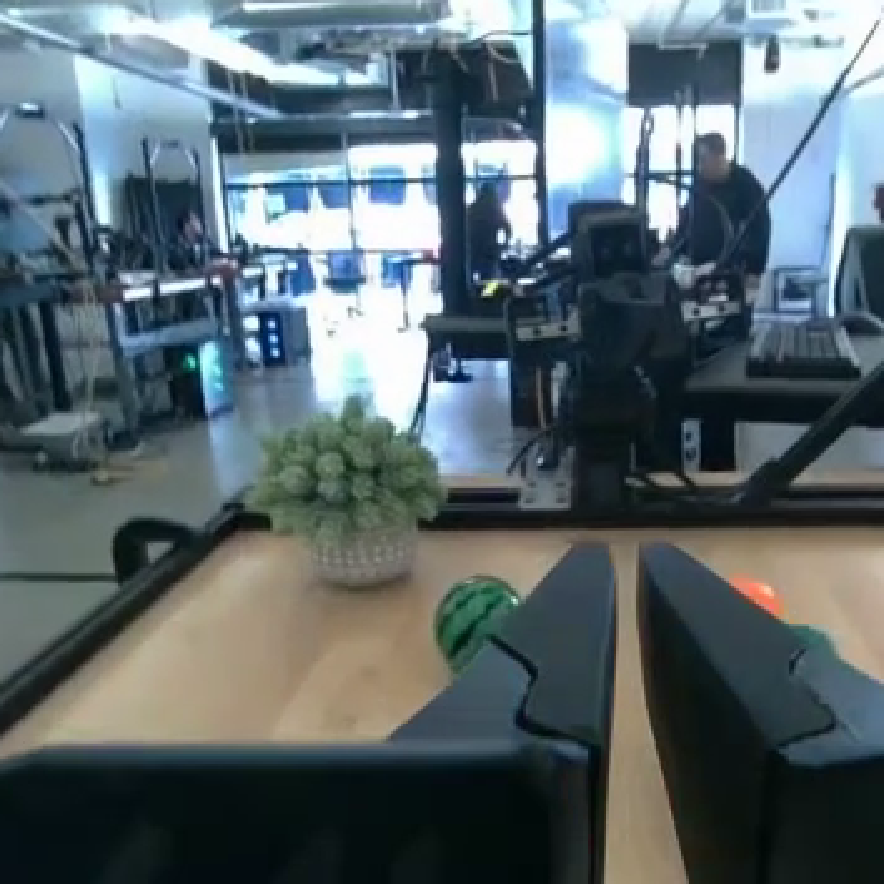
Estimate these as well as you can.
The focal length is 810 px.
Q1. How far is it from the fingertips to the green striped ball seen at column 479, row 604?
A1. 414 millimeters

